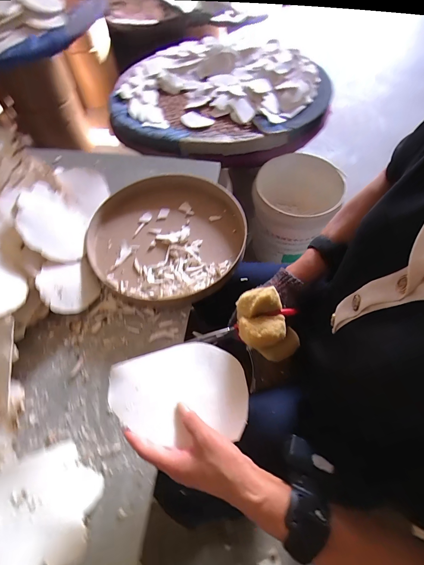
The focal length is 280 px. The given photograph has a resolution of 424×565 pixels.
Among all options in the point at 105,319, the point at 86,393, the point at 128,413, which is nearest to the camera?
the point at 128,413

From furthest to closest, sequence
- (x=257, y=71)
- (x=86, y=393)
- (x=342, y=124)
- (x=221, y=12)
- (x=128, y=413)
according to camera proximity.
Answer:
(x=342, y=124), (x=221, y=12), (x=257, y=71), (x=86, y=393), (x=128, y=413)

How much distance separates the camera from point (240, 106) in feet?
3.100

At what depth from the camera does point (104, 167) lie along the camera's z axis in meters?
0.650

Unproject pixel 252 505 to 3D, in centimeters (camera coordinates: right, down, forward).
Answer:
(3.9, 21.1, 26.9)

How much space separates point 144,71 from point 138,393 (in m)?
1.051

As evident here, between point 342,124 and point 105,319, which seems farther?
point 342,124

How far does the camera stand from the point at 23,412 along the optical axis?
0.442 metres

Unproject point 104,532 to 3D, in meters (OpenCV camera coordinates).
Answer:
(-0.140, 0.323, 0.368)

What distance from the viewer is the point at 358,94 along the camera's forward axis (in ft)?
5.022

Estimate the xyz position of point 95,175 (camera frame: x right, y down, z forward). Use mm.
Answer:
(-262, -241, 638)

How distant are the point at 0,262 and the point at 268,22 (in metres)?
1.613

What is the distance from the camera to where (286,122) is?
0.912 meters

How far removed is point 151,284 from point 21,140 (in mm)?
1330

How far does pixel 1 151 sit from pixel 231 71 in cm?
82.7

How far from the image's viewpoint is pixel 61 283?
1.593 feet

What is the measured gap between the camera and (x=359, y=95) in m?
1.533

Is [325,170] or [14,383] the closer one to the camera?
[14,383]

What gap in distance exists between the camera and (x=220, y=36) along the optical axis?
1147mm

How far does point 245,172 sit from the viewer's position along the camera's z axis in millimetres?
912

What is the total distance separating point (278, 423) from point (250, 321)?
203mm

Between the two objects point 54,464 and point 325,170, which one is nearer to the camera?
point 54,464

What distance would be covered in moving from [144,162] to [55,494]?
644mm
